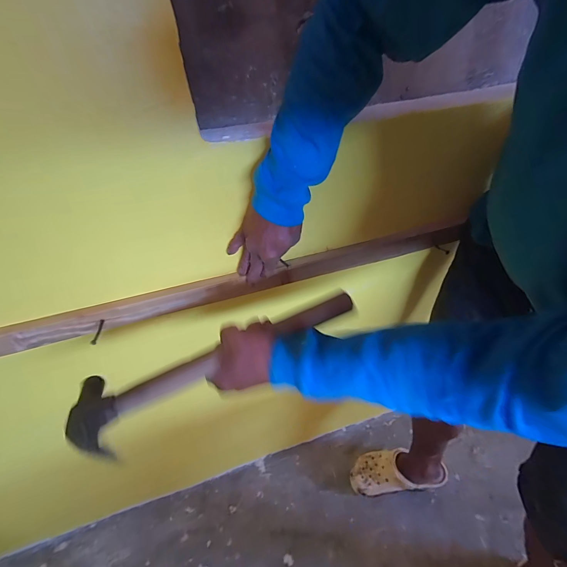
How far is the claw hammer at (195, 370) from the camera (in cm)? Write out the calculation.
Edges: (90, 453), (345, 292)
True size parallel to the image plane ≈ 35.8 cm
Size in the image = sqrt((345 - 90)^2 + (453 - 292)^2) = 302 px
Focal length ≈ 300 px
Distance from the camera = focal length * true size / size in the image = 300 * 35.8 / 302 = 35.6 cm
